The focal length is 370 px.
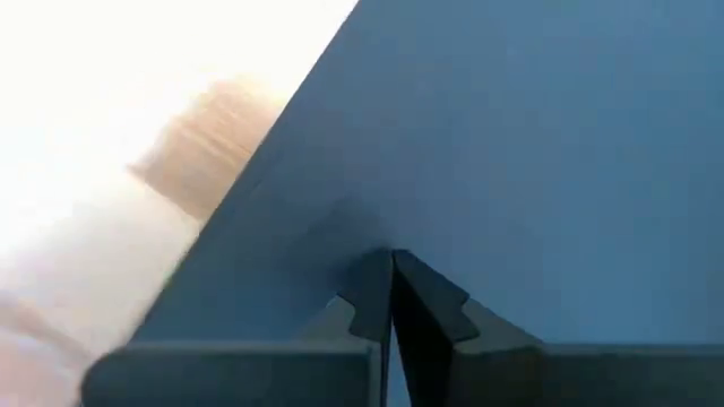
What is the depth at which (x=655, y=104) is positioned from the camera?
11.6 centimetres

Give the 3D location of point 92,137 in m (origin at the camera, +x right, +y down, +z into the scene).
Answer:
(-0.066, -0.017, 0.089)

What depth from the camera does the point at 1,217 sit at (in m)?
0.08

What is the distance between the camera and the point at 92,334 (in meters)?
0.09

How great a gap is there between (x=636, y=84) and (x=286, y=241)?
0.12 meters

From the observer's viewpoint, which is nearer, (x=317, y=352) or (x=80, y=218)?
(x=317, y=352)

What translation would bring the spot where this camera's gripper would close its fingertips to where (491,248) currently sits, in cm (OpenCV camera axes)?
(2.9, -0.5, 0.3)

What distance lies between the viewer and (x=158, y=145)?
0.09 m

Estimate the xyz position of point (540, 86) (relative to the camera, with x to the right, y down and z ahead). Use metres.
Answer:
(0.053, -0.035, 0.108)

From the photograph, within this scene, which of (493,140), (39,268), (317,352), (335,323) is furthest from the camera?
(493,140)

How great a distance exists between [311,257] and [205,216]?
0.098 feet

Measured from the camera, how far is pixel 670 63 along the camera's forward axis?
4.53 inches

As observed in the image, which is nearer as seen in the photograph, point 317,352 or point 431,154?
point 317,352

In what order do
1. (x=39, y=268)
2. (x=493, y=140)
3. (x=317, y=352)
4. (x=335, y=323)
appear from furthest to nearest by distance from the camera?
(x=493, y=140)
(x=39, y=268)
(x=335, y=323)
(x=317, y=352)

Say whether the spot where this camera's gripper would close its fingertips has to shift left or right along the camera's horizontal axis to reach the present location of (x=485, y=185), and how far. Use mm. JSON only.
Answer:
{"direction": "right", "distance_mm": 26}

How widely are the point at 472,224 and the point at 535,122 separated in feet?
0.12

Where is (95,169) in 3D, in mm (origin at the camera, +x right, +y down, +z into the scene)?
(-65, -9, 89)

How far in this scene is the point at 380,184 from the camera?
0.10 metres

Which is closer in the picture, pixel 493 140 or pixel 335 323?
pixel 335 323

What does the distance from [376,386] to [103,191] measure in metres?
0.09

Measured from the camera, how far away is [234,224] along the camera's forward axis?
96 millimetres

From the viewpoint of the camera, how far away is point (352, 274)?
10.4cm

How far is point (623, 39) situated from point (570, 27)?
19mm

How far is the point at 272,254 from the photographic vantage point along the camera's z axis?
98 millimetres

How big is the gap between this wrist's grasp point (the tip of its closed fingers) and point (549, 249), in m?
0.05

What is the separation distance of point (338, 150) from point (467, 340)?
6.0 centimetres
